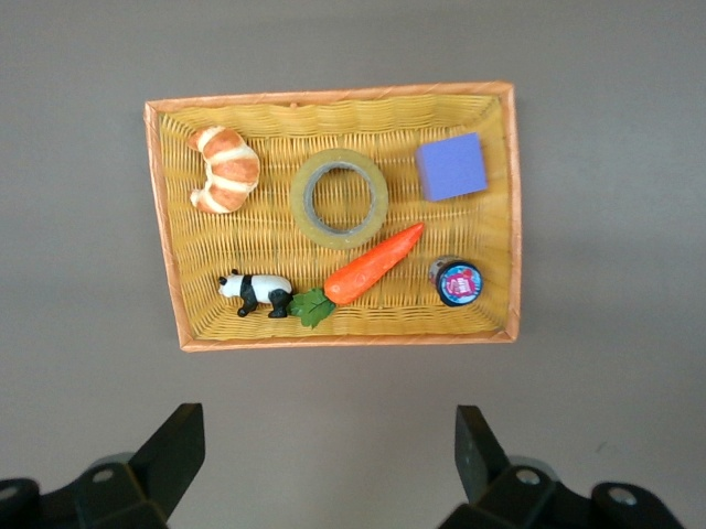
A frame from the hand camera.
Query: Ignoring left-right and up-down, how far ahead of the fingers along the gripper's axis is the orange toy carrot at (351,280), in cm? Reply in plain English.
Result: Roughly 35.0 centimetres ahead of the tips.
Query: How far ahead, along the approach direction, is the croissant at (232,160) from the gripper fingers, in cm? Reply in plain English.
Result: That'd be 32.5 centimetres.
Query: Aligning with the croissant at (232,160). Lateral correction? Vertical correction, in cm? Reply in plain English.
Result: Jog 12.9 centimetres to the left and 15.6 centimetres up.
Query: Teleop check: in the wrist view, should I jog up or down to line up with the orange toy carrot at (351,280), and how far, in cm? Reply in plain English.
Result: 1.8 centimetres up relative to the gripper axis.
